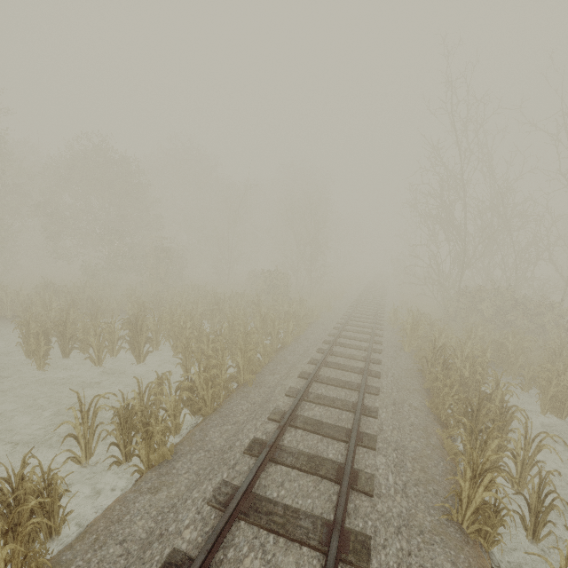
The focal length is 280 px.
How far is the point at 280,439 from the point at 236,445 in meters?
0.91

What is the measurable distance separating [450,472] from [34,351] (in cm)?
1380

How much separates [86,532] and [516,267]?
2429cm

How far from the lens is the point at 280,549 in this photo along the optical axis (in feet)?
12.9

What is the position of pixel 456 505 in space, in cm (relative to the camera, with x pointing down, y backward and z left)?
(381, -489, -297)

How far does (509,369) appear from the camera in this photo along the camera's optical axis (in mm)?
11867

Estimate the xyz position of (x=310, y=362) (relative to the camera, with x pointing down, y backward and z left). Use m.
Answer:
(2.83, -10.23, -0.94)

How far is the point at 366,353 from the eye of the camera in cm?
1165

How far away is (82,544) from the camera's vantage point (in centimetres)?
403

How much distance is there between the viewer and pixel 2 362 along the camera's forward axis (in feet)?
34.9

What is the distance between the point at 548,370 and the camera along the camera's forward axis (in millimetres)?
10297

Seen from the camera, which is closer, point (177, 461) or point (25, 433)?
point (177, 461)

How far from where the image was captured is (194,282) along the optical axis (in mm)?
27328

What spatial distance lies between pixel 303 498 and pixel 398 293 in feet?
91.9

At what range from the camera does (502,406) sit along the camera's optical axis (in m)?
7.13

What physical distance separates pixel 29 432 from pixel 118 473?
121 inches

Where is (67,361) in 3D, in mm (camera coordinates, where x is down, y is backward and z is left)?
(3029, -11078, 8430)

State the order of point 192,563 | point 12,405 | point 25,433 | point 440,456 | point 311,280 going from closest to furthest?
1. point 192,563
2. point 440,456
3. point 25,433
4. point 12,405
5. point 311,280

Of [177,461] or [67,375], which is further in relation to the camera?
[67,375]

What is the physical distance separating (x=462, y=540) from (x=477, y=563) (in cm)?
30

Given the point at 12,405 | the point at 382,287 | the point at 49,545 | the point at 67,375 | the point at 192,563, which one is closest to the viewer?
the point at 192,563

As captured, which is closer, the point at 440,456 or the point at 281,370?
the point at 440,456

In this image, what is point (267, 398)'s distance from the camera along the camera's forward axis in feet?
25.8
